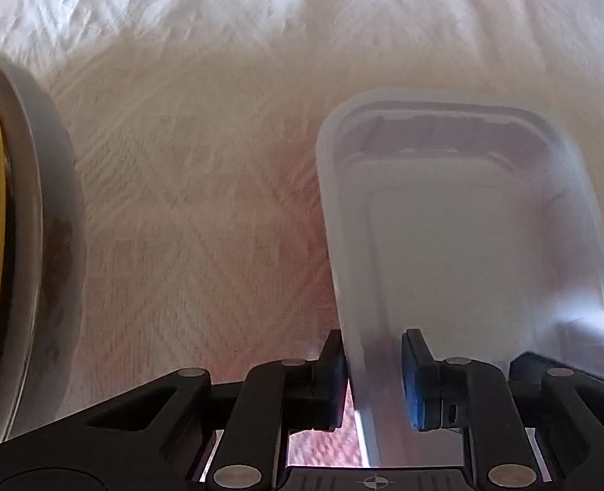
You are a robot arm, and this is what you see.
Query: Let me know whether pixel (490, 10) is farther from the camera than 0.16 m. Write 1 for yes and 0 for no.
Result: 1
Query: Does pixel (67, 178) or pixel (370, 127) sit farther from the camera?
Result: Pixel (370, 127)
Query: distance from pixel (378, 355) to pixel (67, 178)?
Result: 0.119 m
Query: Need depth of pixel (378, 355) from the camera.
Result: 0.160 m
